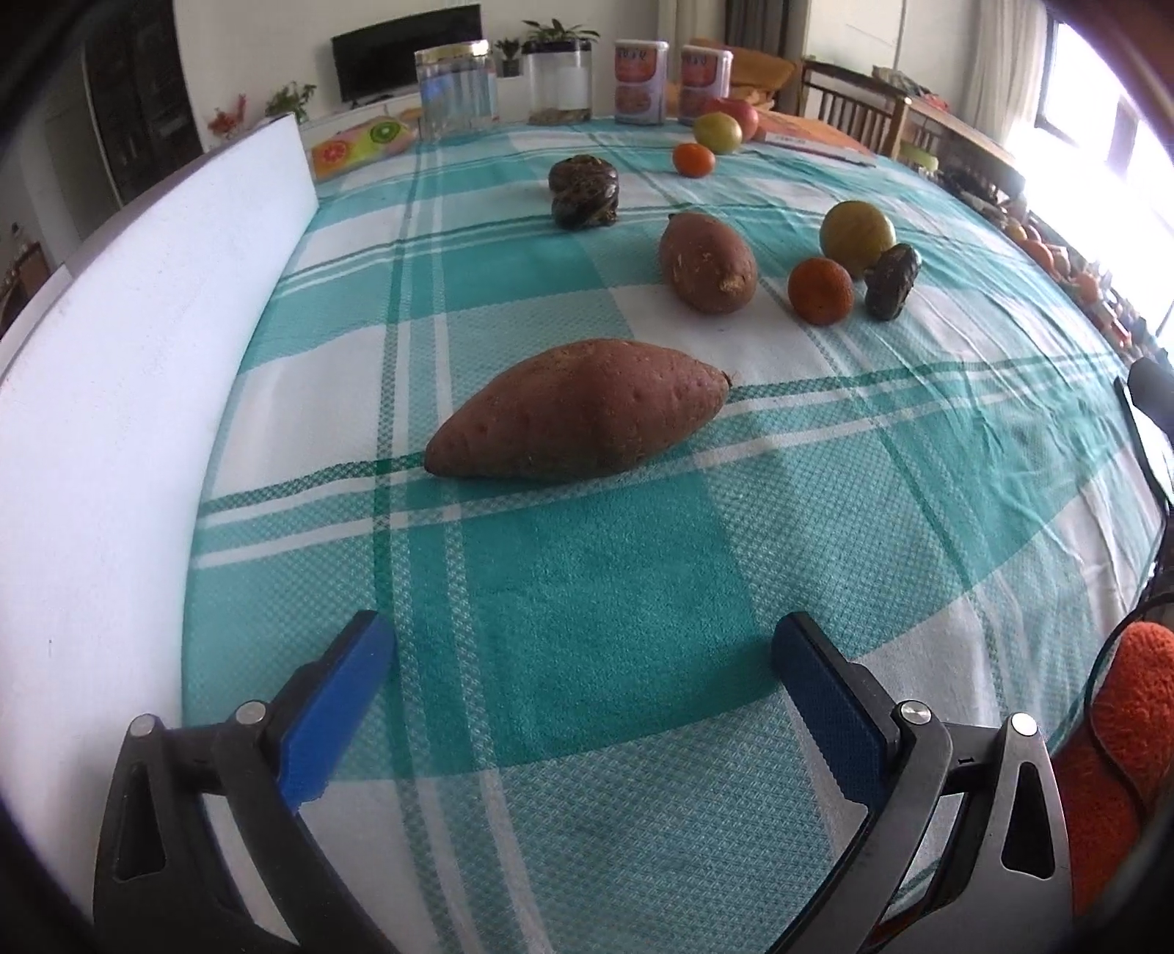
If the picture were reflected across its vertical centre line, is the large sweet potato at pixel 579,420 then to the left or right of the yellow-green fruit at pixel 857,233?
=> Right
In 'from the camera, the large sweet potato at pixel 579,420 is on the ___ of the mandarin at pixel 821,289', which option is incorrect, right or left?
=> Right
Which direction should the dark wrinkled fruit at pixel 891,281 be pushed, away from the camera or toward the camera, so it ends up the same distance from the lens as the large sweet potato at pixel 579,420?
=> Toward the camera
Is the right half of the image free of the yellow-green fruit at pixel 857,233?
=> No
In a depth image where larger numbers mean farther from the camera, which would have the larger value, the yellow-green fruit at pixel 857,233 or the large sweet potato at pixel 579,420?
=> The yellow-green fruit
